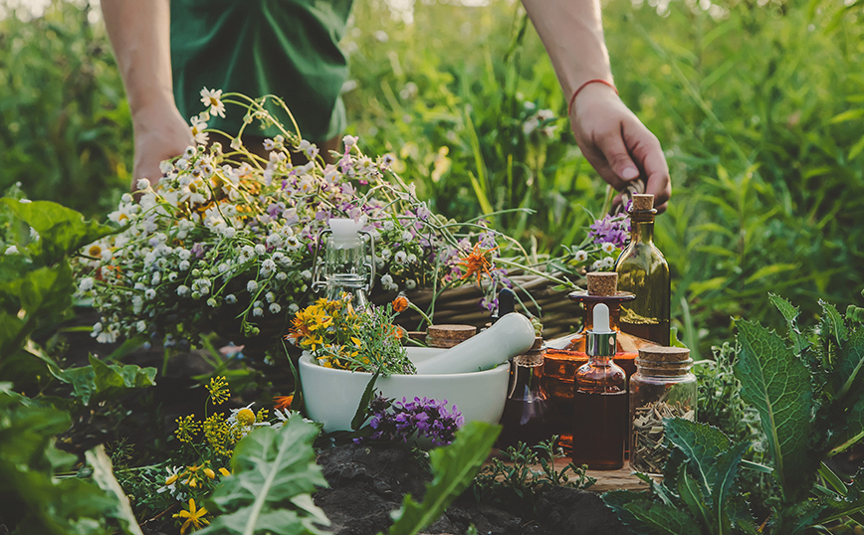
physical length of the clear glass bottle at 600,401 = 0.106 m
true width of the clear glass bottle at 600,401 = 0.033 m
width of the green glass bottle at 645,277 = 0.034 m
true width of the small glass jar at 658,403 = 0.042 m
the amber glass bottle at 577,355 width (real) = 0.061 m
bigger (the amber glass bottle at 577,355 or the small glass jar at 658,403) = The amber glass bottle
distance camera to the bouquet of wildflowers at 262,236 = 0.734 m
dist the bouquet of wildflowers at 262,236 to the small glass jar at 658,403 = 0.312 m
